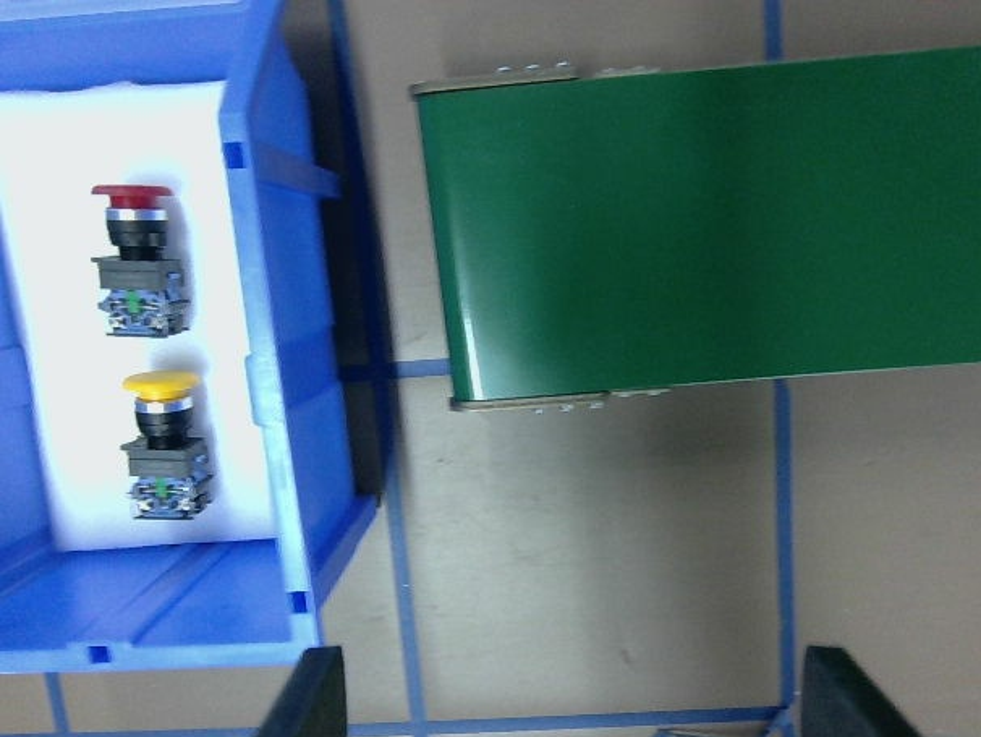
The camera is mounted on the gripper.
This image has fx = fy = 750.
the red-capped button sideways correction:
21.0 cm left.
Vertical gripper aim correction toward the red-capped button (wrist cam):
Up.
